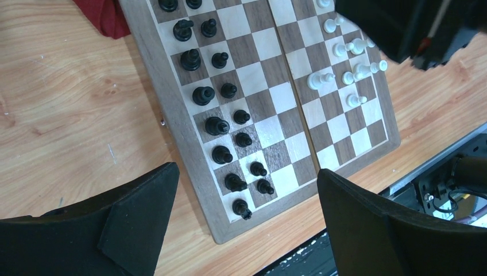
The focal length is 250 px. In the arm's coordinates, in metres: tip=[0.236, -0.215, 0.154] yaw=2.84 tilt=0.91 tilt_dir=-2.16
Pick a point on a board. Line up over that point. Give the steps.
Board: pixel (285, 129)
Where the gripper would land: (208, 155)
Error right in the image ≈ 0.088 m
Error up in the image ≈ 0.030 m
Image right, in the arm's axes = (cos(yaw), sin(yaw)) = (cos(2.84), sin(2.84)) = (-0.955, 0.297)
Image up, in the arm's axes = (-sin(yaw), cos(yaw)) = (-0.297, -0.955)
Move = error right * image right + error up * image up = 0.088 * (-0.955, 0.297) + 0.030 * (-0.297, -0.955) = (-0.093, -0.003) m
New position = tip + move = (0.236, -0.215) + (-0.093, -0.003) = (0.143, -0.218) m
Distance to move = sqrt((-0.093)^2 + (-0.003)^2) = 0.093 m
Lined up before the move (within 0.02 m)? 0.093 >= 0.02, so no
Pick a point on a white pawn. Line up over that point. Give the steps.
White pawn: pixel (317, 79)
Where the gripper would land: (208, 155)
Error right in the image ≈ 0.128 m
Error up in the image ≈ 0.091 m
Image right, in the arm's axes = (cos(yaw), sin(yaw)) = (cos(2.84), sin(2.84)) = (-0.955, 0.297)
Image up, in the arm's axes = (-sin(yaw), cos(yaw)) = (-0.297, -0.955)
Move = error right * image right + error up * image up = 0.128 * (-0.955, 0.297) + 0.091 * (-0.297, -0.955) = (-0.149, -0.049) m
New position = tip + move = (0.236, -0.215) + (-0.149, -0.049) = (0.087, -0.264) m
Distance to move = sqrt((-0.149)^2 + (-0.049)^2) = 0.157 m
Lined up before the move (within 0.02 m)? 0.157 >= 0.02, so no
